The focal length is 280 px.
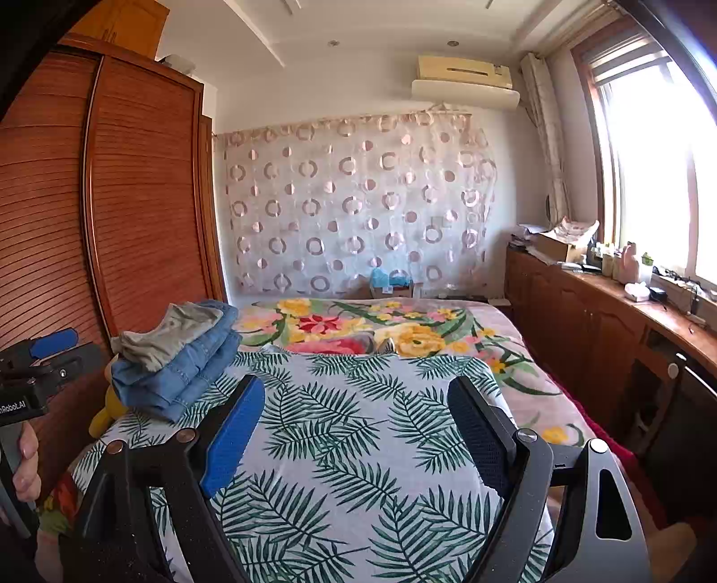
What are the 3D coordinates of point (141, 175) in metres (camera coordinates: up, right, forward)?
(0.614, -0.936, 0.935)

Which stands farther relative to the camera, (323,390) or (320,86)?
(320,86)

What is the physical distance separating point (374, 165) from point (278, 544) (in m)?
2.37

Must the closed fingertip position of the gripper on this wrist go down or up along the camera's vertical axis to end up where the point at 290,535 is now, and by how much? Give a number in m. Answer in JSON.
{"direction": "down", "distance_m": 0.232}

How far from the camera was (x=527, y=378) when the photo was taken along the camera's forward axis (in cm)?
88.1

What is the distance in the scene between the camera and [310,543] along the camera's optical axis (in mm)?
273

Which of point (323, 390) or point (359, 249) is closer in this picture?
point (323, 390)

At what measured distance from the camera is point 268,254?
8.216 ft

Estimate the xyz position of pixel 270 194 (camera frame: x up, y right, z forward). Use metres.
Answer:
(1.026, -0.718, 2.305)

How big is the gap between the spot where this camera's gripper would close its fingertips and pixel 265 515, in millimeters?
313

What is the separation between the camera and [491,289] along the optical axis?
230.6cm

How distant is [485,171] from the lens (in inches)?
78.59

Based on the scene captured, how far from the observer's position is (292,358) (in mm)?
716

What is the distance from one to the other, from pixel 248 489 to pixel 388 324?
1.25 metres

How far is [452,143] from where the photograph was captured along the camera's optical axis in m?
1.96

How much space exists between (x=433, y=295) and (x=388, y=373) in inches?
73.58

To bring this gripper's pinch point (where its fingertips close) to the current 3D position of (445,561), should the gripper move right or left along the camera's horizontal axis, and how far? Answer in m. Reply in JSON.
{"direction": "right", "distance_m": 0.103}

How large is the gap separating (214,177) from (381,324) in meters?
2.08

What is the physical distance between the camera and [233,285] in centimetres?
264.7

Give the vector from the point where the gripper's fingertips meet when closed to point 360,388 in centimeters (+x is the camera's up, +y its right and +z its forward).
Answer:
(-11.1, 0.9, 46.3)

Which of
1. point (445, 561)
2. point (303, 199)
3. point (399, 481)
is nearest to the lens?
point (445, 561)

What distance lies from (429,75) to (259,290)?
2.32 m

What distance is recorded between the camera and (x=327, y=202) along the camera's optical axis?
228.5 centimetres

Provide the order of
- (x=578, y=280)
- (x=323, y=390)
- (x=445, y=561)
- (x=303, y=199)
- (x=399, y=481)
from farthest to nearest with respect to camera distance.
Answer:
(x=303, y=199), (x=578, y=280), (x=323, y=390), (x=399, y=481), (x=445, y=561)

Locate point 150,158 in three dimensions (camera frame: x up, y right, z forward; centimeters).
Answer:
(71.7, -93.9, 96.8)

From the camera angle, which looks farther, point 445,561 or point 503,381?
point 503,381

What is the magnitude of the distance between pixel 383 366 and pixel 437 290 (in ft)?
6.07
